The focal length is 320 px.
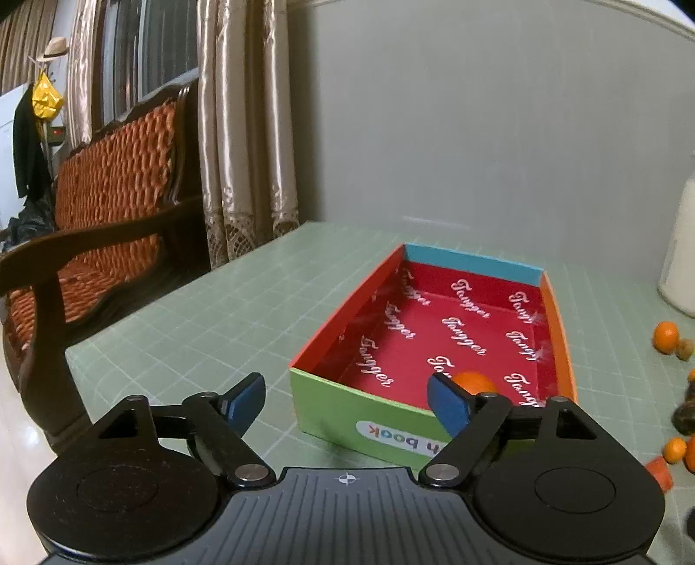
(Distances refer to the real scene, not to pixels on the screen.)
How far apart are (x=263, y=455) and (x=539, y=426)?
170 millimetres

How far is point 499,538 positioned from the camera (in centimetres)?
4.0

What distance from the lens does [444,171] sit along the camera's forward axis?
0.573 meters

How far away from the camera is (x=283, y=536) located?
4.3 cm

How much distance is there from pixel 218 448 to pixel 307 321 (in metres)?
0.269

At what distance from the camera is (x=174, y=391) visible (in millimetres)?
236

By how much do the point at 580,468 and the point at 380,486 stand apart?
0.152 feet

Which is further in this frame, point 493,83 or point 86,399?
point 493,83

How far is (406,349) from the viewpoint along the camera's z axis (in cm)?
29.0

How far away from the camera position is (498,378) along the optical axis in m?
0.250

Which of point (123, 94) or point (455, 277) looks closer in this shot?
point (455, 277)

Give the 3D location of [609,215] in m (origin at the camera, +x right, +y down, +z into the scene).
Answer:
(0.481, -0.153, 0.438)

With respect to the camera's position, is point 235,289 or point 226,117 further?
point 226,117

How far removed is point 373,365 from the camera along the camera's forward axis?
0.894 ft

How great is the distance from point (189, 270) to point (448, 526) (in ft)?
2.724

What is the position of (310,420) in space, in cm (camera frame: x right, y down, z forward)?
(-2.3, 7.6, 19.5)

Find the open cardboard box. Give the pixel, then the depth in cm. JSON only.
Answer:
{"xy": [361, 406], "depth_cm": 16.7}

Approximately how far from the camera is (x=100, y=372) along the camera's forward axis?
0.819ft
